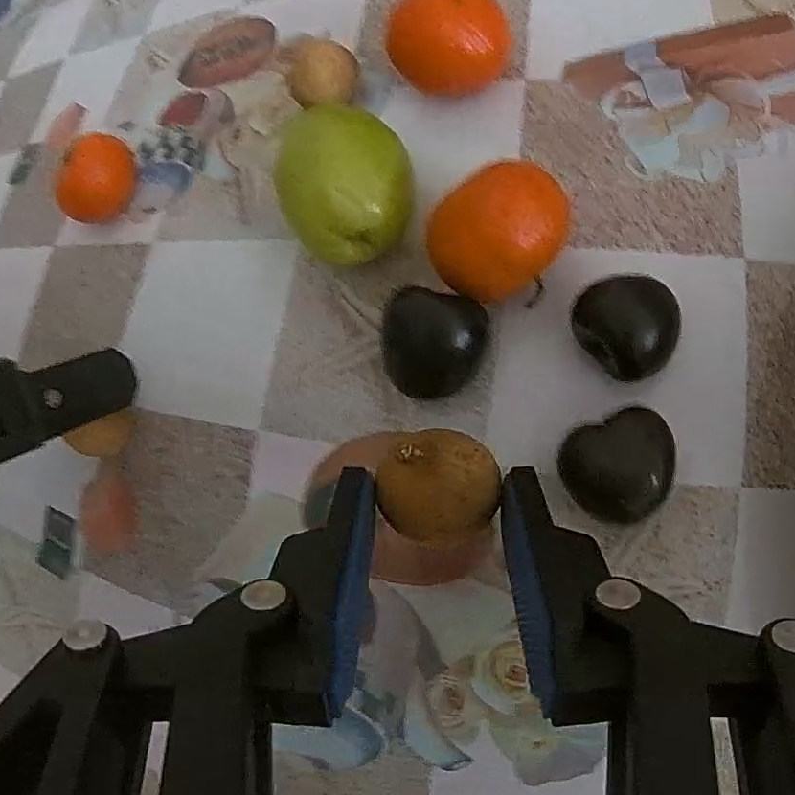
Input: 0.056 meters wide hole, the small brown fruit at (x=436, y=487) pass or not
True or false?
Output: true
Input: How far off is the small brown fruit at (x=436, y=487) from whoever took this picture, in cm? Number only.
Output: 11.3
